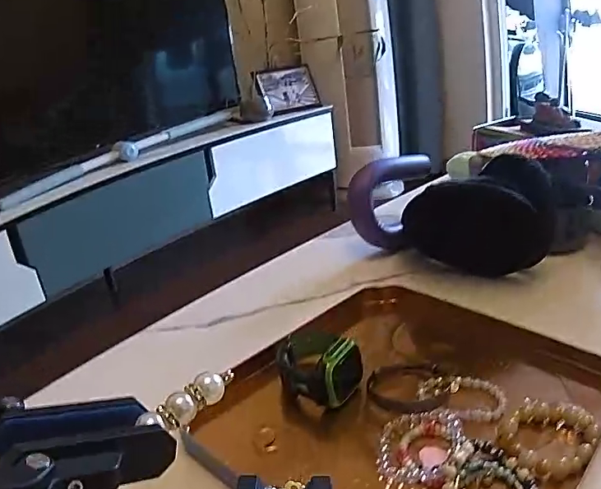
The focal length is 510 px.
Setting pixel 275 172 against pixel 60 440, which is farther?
pixel 275 172

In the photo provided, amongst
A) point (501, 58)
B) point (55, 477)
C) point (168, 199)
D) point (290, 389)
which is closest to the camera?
point (55, 477)

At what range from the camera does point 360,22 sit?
178.4 cm

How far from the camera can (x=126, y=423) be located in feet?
0.487

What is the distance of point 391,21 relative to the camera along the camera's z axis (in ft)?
6.420

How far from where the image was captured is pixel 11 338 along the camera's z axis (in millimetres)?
1193

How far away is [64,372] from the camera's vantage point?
1155 mm

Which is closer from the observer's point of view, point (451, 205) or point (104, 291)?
point (451, 205)

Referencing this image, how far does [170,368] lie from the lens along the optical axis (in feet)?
1.361

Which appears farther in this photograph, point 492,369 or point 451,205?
point 451,205

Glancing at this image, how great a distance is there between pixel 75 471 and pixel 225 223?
1.657 m

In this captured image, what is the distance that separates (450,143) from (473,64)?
1.303 feet

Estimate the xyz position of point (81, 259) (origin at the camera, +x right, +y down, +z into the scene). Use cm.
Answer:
(-56.2, 2.1, 122.6)

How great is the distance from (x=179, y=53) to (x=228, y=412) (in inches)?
54.68

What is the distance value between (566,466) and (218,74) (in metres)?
1.585

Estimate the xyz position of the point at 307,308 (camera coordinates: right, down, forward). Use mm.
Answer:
(7, 61, 484)

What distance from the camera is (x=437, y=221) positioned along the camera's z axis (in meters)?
0.482

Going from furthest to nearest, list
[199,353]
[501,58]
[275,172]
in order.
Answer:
[501,58] → [275,172] → [199,353]

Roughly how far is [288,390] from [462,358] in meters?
0.141

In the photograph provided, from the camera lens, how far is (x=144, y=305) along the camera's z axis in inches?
56.50

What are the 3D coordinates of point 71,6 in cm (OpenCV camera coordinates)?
(-60.7, -69.7, 119.8)

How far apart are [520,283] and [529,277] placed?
0.022 metres

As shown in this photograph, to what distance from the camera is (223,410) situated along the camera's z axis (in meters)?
0.352
